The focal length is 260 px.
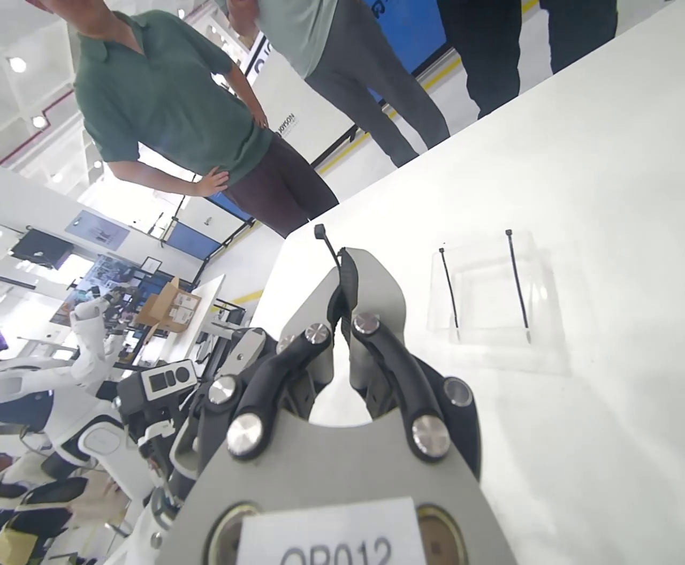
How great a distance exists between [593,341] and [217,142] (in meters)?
1.041

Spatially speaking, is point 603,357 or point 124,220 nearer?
point 603,357

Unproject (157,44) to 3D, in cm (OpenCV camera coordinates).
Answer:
(-56.8, -67.4, 70.1)

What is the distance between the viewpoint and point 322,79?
0.945 meters

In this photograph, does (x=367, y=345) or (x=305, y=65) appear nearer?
(x=367, y=345)

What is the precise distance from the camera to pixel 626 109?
0.784 ft

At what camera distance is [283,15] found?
0.756 m

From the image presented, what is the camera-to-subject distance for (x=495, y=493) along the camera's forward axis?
184mm

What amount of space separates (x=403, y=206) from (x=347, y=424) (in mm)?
337

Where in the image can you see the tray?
(540, 343)

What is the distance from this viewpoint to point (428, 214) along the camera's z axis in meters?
0.371

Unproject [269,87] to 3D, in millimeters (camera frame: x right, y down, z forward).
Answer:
(-677, -1608, 2117)

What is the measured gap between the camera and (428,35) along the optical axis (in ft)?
5.271

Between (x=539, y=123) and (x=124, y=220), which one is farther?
(x=124, y=220)

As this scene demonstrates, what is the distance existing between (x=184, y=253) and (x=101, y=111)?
431.0 centimetres

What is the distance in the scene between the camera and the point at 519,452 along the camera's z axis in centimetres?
18.5

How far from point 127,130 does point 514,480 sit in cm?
113.4

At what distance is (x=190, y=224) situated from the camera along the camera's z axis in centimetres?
399.9
